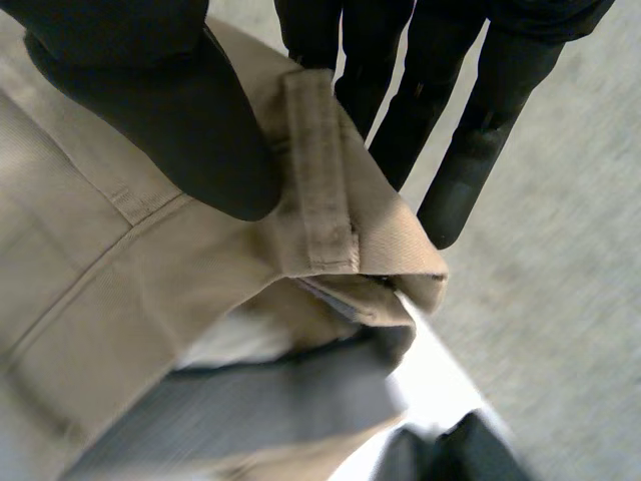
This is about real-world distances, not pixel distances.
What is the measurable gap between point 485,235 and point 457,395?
24.4cm

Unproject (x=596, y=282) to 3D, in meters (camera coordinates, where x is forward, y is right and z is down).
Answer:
(0.566, 0.405, 0.065)

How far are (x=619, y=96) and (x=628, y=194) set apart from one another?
13.2cm

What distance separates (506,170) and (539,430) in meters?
0.419

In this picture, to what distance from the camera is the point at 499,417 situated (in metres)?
0.651

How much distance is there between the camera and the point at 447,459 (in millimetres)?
334

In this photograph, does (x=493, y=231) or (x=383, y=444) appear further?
(x=493, y=231)

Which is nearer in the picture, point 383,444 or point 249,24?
point 383,444

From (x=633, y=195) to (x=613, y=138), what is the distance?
3.26 inches

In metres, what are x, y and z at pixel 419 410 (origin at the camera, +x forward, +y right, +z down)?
(0.457, 0.119, 0.202)

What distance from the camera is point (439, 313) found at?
66.1cm

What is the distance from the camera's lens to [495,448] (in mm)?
348

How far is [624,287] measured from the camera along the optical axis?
554 mm

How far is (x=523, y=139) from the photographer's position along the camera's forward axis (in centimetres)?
57.3

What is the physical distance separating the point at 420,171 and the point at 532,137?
6.53 inches

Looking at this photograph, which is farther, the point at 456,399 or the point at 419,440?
the point at 456,399

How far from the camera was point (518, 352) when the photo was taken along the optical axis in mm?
623

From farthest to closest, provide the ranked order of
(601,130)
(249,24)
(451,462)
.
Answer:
(249,24) > (601,130) > (451,462)

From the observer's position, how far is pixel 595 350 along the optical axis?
0.581 m

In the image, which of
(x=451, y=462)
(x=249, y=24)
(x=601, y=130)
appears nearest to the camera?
(x=451, y=462)

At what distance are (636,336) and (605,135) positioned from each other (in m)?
0.288

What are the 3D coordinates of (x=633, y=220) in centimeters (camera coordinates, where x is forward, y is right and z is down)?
(53.8, 43.6, -2.2)

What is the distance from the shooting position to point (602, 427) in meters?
0.594
